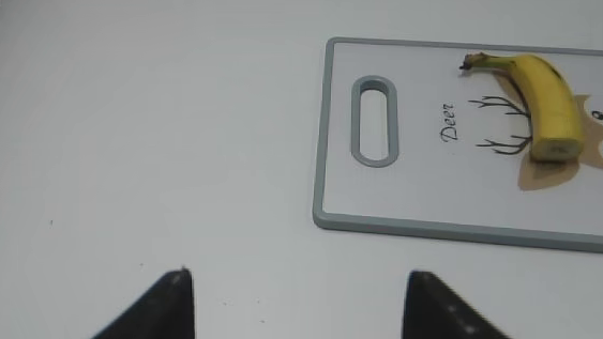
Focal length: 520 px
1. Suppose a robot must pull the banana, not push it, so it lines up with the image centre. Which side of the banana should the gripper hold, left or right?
left
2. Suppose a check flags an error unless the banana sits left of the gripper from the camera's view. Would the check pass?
no
